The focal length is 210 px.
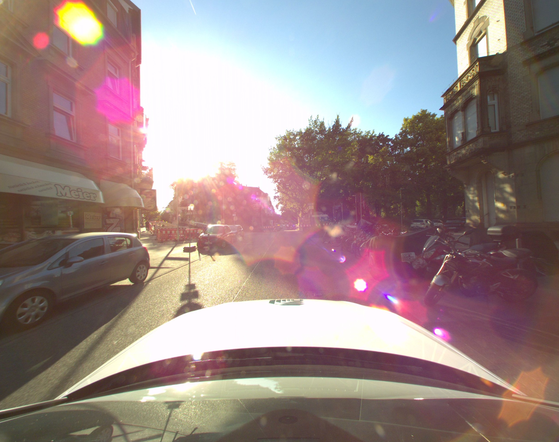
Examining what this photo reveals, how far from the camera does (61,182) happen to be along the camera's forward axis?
7.61 m

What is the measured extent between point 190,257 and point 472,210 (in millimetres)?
16410

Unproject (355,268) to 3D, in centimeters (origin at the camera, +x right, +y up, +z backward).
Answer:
(232, -155, -675)

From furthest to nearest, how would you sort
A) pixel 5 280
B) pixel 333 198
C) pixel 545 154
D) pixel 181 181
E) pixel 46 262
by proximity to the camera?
pixel 181 181 → pixel 333 198 → pixel 545 154 → pixel 46 262 → pixel 5 280

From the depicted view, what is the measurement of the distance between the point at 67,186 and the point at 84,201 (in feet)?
2.43

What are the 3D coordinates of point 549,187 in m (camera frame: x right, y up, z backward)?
(11.62, 1.40, -9.15)

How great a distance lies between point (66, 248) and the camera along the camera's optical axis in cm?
423

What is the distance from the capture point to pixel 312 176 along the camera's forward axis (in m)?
23.5

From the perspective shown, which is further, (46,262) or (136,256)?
(136,256)

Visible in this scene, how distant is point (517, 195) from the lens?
32.1ft

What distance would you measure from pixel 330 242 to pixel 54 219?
150 ft

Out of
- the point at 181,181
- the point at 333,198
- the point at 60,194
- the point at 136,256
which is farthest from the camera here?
the point at 181,181

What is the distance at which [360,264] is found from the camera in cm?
721

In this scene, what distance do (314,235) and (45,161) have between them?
1832 centimetres

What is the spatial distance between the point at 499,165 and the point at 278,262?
11717 mm

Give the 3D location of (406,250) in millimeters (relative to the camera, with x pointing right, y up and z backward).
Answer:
(3123, -767, -5315)

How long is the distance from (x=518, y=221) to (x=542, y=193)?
4.81 ft

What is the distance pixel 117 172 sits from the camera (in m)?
11.7

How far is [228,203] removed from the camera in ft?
139

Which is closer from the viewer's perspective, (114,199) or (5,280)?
(5,280)

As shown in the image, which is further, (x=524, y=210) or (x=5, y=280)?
(x=524, y=210)

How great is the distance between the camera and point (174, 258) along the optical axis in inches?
393

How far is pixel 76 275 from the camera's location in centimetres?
418
